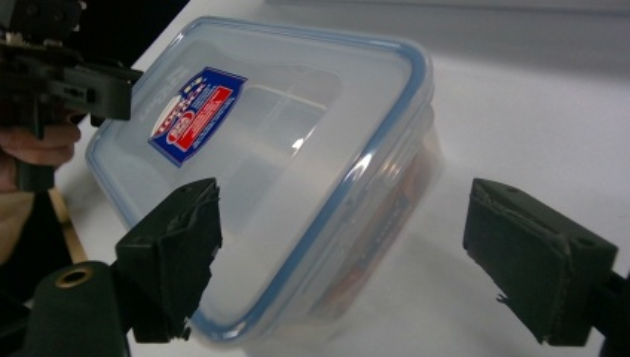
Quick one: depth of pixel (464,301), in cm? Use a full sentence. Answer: Pixel (464,301) lies at roughly 13.2 centimetres from the camera.
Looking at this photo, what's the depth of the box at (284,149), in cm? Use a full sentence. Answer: The estimated depth of the box at (284,149) from the camera is 12.1 centimetres.
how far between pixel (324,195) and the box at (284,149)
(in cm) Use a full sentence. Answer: Taking depth into account, pixel (324,195) and the box at (284,149) are 2.8 centimetres apart.
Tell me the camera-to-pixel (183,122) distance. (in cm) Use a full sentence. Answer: Pixel (183,122) sits 16.0 centimetres from the camera.
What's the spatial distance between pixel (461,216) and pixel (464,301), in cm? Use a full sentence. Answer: The actual distance between pixel (461,216) and pixel (464,301) is close to 3.7 centimetres.
